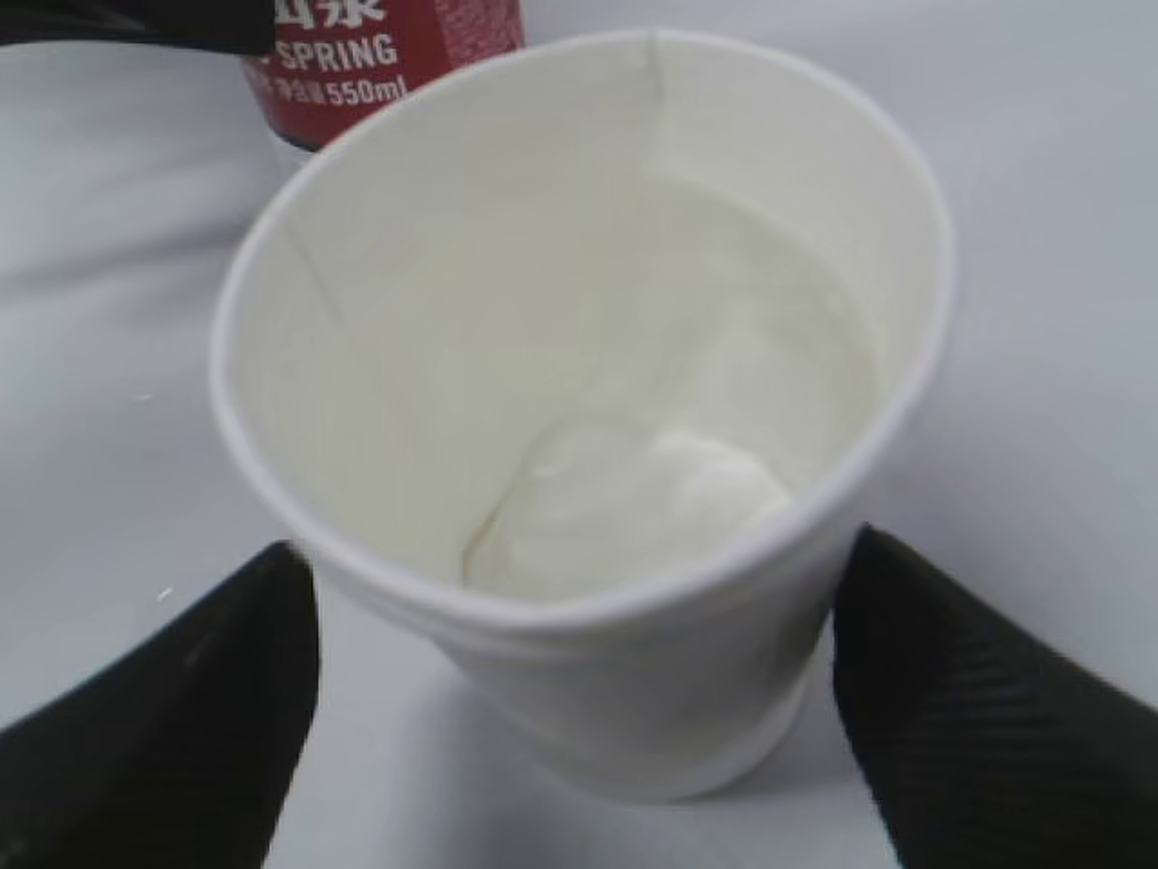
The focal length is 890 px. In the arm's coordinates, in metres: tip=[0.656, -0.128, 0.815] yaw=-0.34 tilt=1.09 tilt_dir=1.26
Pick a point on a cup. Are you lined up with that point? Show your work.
Cup: pixel (597, 435)
Spot straight below the gripper: (582, 690)
Error right in the image: about 0.004 m
Error up in the image: about 0.040 m
Image right, in the arm's axes = (cos(yaw), sin(yaw)) = (cos(-0.34), sin(-0.34)) = (0.943, -0.333)
Image up, in the arm's axes = (-sin(yaw), cos(yaw)) = (0.333, 0.943)
Move = error right * image right + error up * image up = 0.004 * (0.943, -0.333) + 0.040 * (0.333, 0.943) = (0.017, 0.036) m
New position = tip + move = (0.656, -0.128) + (0.017, 0.036) = (0.673, -0.092) m
Distance to move = sqrt(0.017^2 + 0.036^2) = 0.040 m
Lined up (within 0.02 m)? 0.040 >= 0.02, so no
